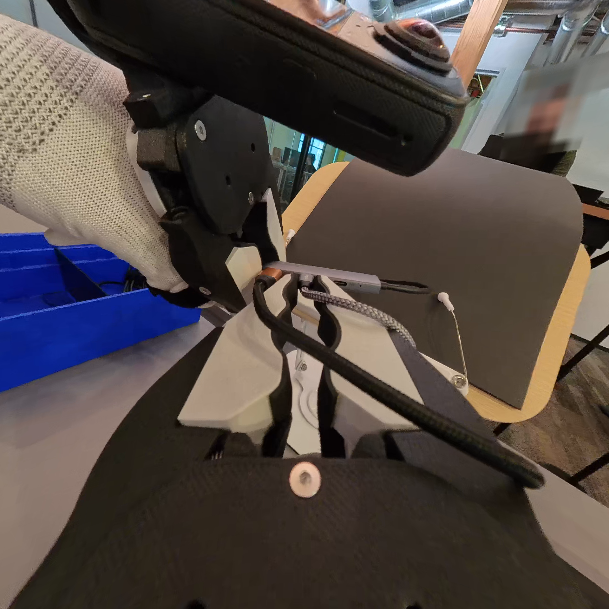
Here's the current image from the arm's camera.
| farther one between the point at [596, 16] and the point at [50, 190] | The point at [596, 16] |
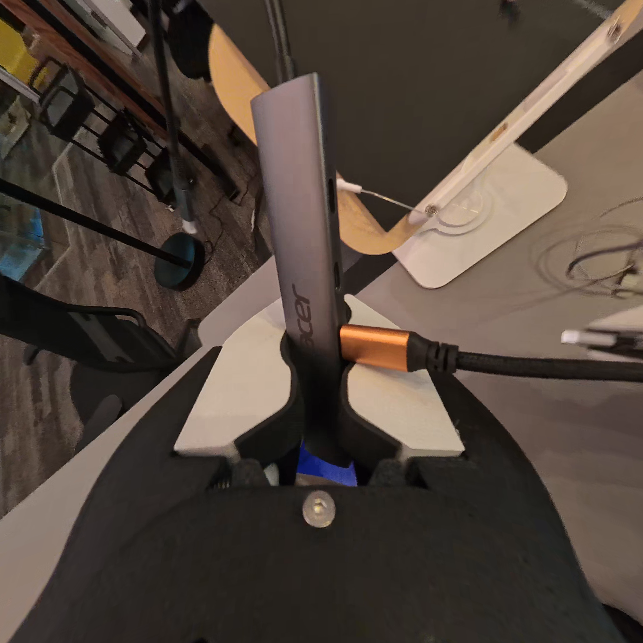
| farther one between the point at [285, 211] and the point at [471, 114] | The point at [471, 114] |
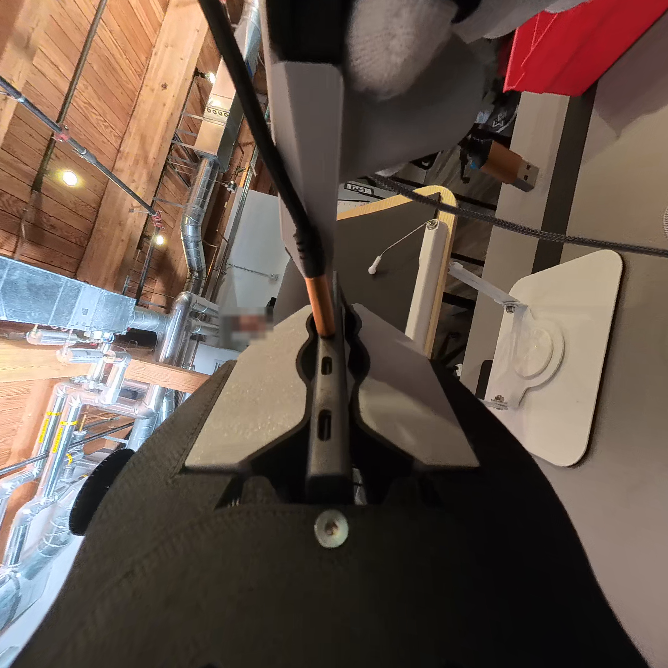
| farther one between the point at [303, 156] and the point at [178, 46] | The point at [178, 46] |
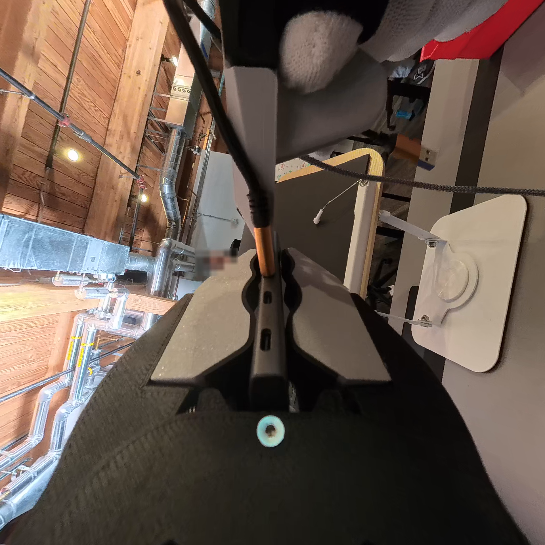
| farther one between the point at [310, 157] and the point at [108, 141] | The point at [108, 141] |
